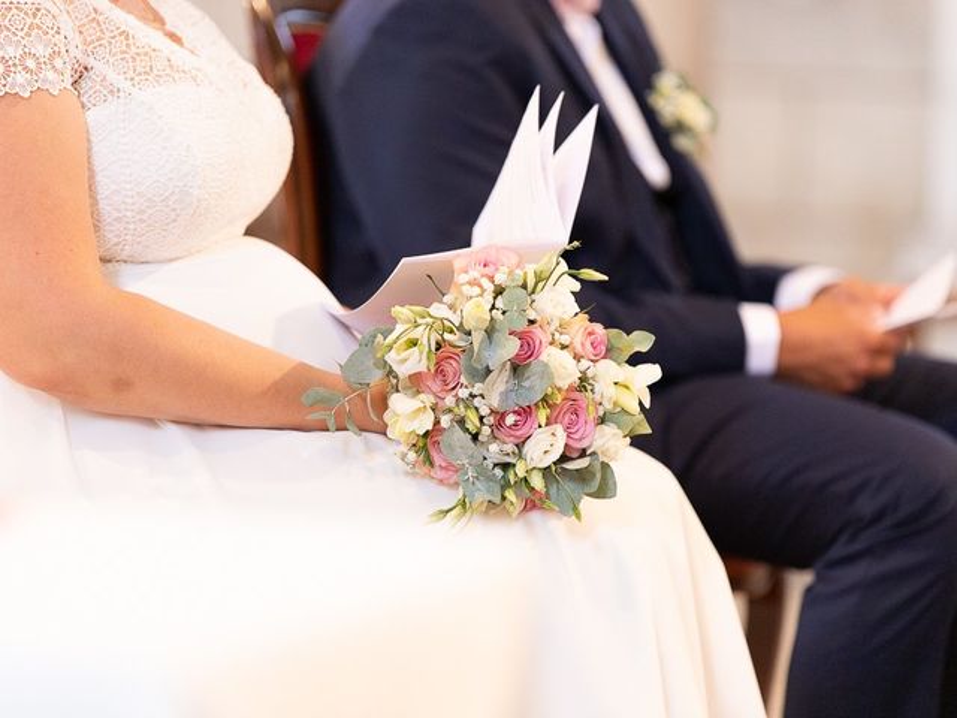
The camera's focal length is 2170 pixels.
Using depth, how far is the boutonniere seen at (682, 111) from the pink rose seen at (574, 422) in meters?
0.91 m
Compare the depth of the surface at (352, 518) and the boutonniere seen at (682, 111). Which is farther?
the boutonniere seen at (682, 111)
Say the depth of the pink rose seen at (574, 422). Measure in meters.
1.61 m
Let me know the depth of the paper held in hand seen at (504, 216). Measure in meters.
1.72 m
